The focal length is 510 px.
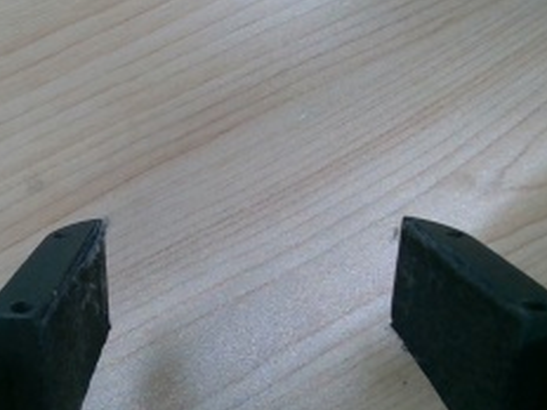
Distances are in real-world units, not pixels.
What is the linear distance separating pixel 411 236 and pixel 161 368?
70 millimetres

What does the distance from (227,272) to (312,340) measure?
29mm

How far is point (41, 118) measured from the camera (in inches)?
6.44

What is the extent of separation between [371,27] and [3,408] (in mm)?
163

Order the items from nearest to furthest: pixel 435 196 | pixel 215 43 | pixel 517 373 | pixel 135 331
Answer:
pixel 517 373 → pixel 135 331 → pixel 435 196 → pixel 215 43

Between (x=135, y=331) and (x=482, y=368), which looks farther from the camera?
(x=135, y=331)

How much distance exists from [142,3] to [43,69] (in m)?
0.04

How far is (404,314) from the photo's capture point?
0.11 meters

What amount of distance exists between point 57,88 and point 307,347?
0.12 m

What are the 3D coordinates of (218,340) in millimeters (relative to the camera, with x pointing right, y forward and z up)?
(-14, 130, -35)

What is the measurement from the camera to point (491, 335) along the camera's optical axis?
7.7cm

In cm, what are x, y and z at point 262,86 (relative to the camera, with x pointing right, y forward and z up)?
(-0.4, 17.0, 3.9)

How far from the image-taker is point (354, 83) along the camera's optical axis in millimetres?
171

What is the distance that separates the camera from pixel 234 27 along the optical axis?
18.4 cm

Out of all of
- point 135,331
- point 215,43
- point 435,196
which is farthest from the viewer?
point 215,43

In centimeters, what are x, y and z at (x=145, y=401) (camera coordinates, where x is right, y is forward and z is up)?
(-3.2, 12.2, -4.9)

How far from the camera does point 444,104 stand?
0.17m

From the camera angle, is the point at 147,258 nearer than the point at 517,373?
No

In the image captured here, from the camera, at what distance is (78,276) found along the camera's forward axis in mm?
81

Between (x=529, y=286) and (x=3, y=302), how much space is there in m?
0.07

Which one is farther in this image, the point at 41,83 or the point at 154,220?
the point at 41,83

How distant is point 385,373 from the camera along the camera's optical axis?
12.8 cm

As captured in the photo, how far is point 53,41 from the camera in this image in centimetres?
18.0
